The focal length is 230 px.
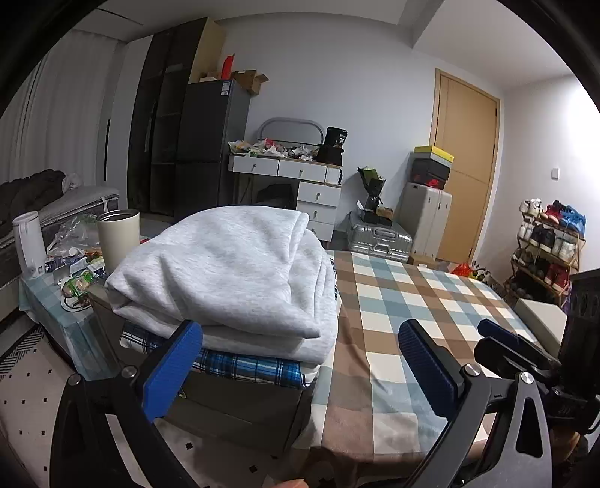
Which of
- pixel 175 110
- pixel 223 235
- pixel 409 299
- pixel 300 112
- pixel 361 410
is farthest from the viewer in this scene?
pixel 300 112

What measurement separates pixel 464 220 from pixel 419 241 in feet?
2.880

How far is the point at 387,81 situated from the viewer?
1635 millimetres

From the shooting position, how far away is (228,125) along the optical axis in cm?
155.3

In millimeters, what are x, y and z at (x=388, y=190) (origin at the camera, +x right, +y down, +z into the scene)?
(835, -625, 2019)

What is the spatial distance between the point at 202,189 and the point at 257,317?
1.800m

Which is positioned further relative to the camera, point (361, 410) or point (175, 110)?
point (175, 110)

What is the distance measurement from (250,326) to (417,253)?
183.4 cm

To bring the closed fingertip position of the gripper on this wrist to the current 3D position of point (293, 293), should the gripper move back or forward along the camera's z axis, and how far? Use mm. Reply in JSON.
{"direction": "forward", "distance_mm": 72}

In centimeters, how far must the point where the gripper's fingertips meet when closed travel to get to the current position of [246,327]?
6.8

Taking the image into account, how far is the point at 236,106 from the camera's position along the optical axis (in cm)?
158.2

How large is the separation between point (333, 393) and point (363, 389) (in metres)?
0.042

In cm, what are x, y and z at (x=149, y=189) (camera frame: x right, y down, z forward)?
(-139.6, -62.6, 173.8)

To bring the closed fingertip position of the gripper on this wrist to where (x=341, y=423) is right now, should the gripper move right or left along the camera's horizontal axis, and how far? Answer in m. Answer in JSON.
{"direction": "right", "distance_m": 0.044}

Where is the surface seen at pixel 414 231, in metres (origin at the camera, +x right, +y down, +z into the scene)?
(0.927, -0.201, 1.699)

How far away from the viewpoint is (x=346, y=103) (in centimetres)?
177.5

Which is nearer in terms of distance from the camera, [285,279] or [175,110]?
[285,279]

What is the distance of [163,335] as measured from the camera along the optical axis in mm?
191

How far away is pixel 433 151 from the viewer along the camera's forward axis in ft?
5.001

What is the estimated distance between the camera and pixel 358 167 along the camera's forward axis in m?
1.857

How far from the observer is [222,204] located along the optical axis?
1785 mm

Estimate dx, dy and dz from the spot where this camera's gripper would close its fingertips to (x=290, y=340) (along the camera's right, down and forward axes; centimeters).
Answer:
(-0.9, 3.7, 5.9)

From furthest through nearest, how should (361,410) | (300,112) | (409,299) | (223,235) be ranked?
(300,112)
(409,299)
(223,235)
(361,410)

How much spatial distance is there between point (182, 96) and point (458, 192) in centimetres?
277.8

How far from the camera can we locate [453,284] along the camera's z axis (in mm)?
537

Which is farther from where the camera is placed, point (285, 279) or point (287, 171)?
point (287, 171)

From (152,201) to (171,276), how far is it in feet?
6.844
